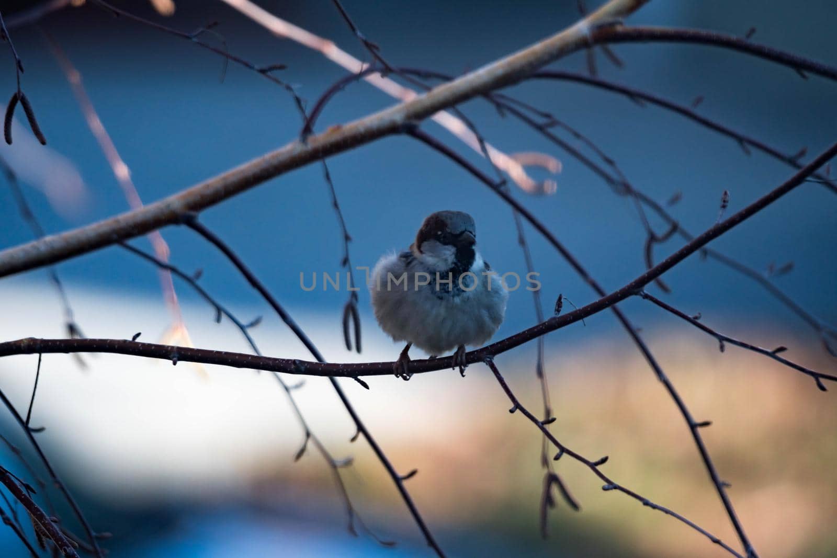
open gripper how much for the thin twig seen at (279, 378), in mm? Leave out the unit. 2
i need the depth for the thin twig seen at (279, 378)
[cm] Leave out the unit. 73
